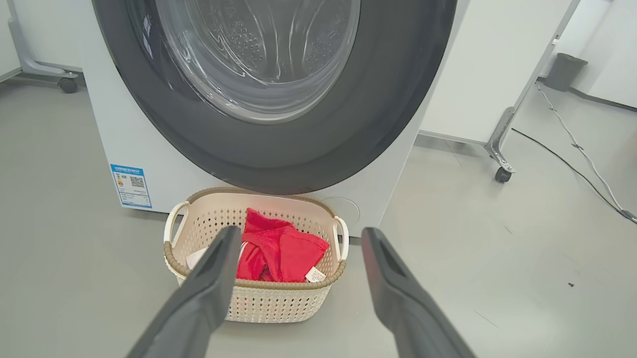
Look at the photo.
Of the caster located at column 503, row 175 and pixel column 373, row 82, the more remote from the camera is the caster located at column 503, row 175.
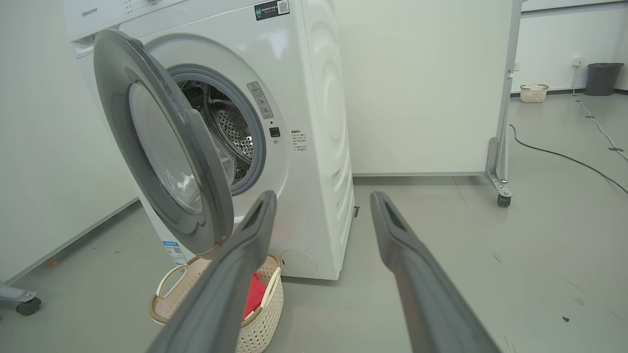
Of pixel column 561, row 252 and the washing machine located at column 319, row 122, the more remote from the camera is pixel column 561, row 252.
